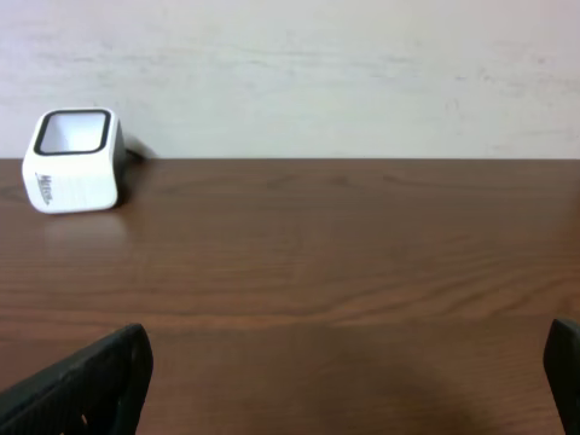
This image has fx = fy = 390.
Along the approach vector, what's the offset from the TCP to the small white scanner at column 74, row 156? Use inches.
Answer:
13.2 in forward.
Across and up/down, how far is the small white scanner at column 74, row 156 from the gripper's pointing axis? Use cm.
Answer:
Shift 29.1 cm left and 4.5 cm down.
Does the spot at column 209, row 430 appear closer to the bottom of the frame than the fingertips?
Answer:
Yes.
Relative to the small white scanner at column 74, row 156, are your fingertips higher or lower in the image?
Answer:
In the image, the fingertips appear lower than the small white scanner at column 74, row 156.
